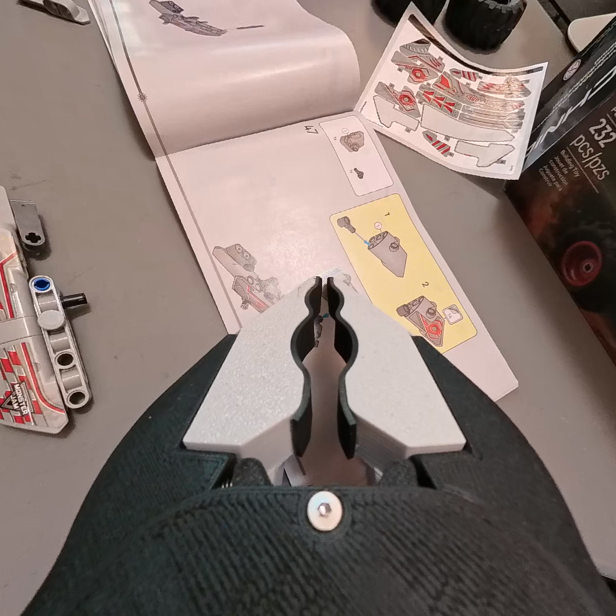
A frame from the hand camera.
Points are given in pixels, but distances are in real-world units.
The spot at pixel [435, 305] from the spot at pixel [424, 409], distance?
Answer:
4.1 inches
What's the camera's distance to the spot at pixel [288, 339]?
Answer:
3.7 inches
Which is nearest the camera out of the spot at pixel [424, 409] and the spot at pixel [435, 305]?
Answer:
The spot at pixel [424, 409]
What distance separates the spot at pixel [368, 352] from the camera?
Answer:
3.4 inches
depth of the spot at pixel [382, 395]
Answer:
2.9 inches
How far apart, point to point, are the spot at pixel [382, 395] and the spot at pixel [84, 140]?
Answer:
7.8 inches
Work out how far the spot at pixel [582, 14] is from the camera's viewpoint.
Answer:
10.4 inches
